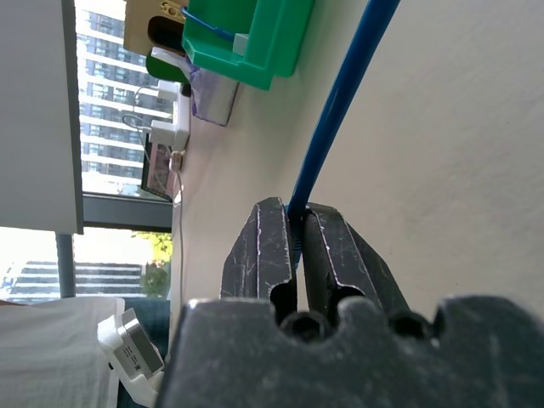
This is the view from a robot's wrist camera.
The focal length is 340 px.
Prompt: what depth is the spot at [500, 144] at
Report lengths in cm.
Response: 11.0

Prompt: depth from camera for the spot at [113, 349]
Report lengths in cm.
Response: 21.0

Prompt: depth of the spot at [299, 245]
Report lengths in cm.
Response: 9.8

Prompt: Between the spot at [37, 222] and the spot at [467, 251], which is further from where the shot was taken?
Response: spot at [37, 222]

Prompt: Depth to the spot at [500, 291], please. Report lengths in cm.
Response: 10.4

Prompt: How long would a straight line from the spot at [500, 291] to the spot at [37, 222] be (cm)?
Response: 106.7

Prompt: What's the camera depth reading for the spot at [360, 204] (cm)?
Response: 17.2

